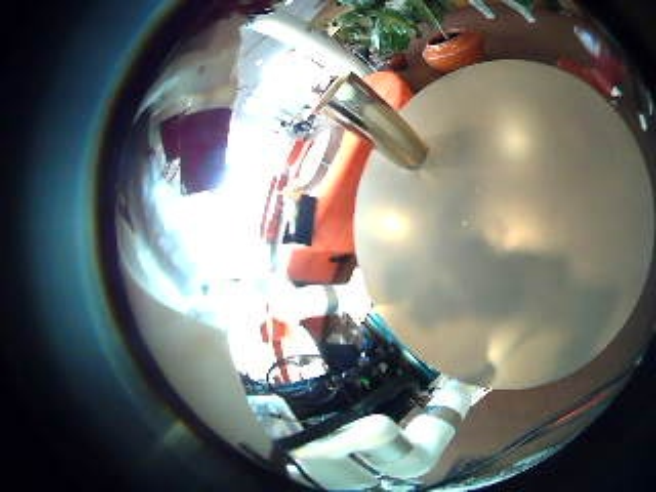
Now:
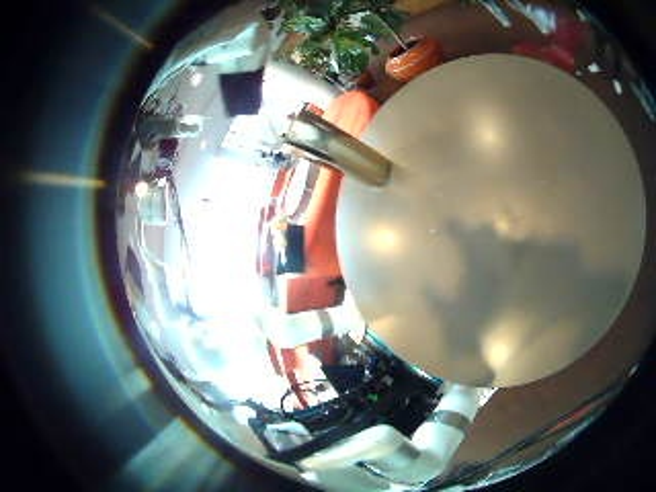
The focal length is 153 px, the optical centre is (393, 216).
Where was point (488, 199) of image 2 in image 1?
[525, 204]
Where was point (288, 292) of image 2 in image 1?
[291, 262]
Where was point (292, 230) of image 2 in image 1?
[304, 201]
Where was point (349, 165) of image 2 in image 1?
[385, 140]
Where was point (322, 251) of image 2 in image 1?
[332, 226]
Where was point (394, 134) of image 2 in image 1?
[433, 119]
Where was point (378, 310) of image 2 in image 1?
[388, 296]
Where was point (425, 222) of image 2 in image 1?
[456, 215]
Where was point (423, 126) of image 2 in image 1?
[466, 117]
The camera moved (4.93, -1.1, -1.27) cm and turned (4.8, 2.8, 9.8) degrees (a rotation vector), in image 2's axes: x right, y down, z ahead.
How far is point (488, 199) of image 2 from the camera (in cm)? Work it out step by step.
Match in image 1: (525, 204)
Lens distortion: too large to triangulate
Estimated depth ≈ 25.5 cm
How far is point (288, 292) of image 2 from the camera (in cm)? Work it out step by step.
Match in image 1: (291, 262)
Lens distortion: too large to triangulate
Estimated depth ≈ 117.5 cm
